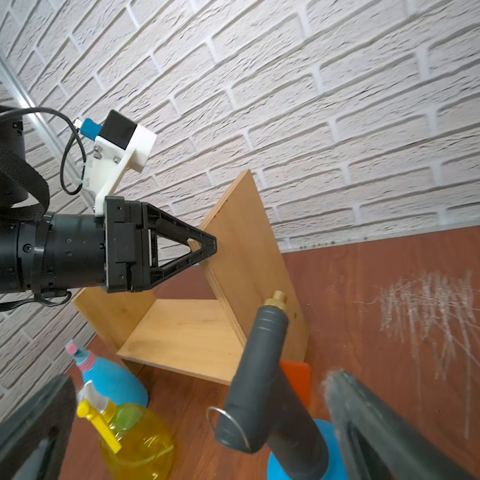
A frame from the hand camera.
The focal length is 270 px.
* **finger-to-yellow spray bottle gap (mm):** 371
